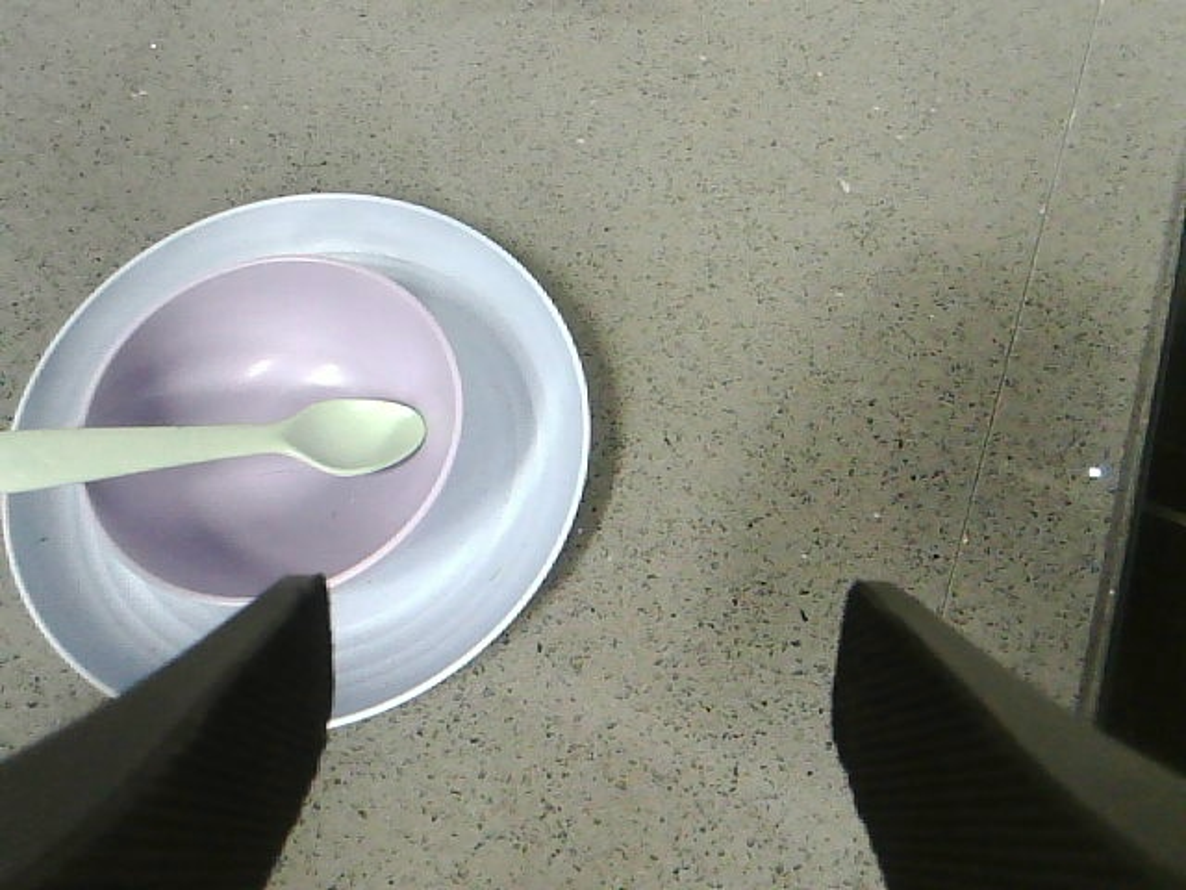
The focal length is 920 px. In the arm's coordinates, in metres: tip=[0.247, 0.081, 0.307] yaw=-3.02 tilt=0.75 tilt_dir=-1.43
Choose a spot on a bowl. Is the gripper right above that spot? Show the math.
Bowl: at (269, 338)
Spot straight below the gripper: (589, 735)
Gap right in the picture ≈ -0.131 m
Gap up in the picture ≈ 0.149 m
Picture right, in the arm's axes = (cos(yaw), sin(yaw)) = (cos(-3.02), sin(-3.02)) = (-0.993, -0.121)
Picture up, in the arm's axes = (-sin(yaw), cos(yaw)) = (0.121, -0.993)
Move = gap right × picture right + gap up × picture up = -0.131 × (-0.993, -0.121) + 0.149 × (0.121, -0.993) = (0.148, -0.132) m
Goal = tip + move = (0.247, 0.081) + (0.148, -0.132) = (0.395, -0.051) m
Distance to move = √(0.148² + (-0.132)²) = 0.198 m
Lined up (within 0.02 m)? 0.198 ≥ 0.02, so no
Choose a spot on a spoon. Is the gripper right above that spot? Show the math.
Spoon: at (347, 436)
Spot straight below the gripper: (589, 735)
Gap right in the picture ≈ -0.096 m
Gap up in the picture ≈ 0.107 m
Picture right, in the arm's axes = (cos(yaw), sin(yaw)) = (cos(-3.02), sin(-3.02)) = (-0.993, -0.121)
Picture up, in the arm's axes = (-sin(yaw), cos(yaw)) = (0.121, -0.993)
Move = gap right × picture right + gap up × picture up = -0.096 × (-0.993, -0.121) + 0.107 × (0.121, -0.993) = (0.108, -0.095) m
Goal = tip + move = (0.247, 0.081) + (0.108, -0.095) = (0.355, -0.014) m
Distance to move = √(0.108² + (-0.095)²) = 0.144 m
Lined up (within 0.02 m)? 0.144 ≥ 0.02, so no
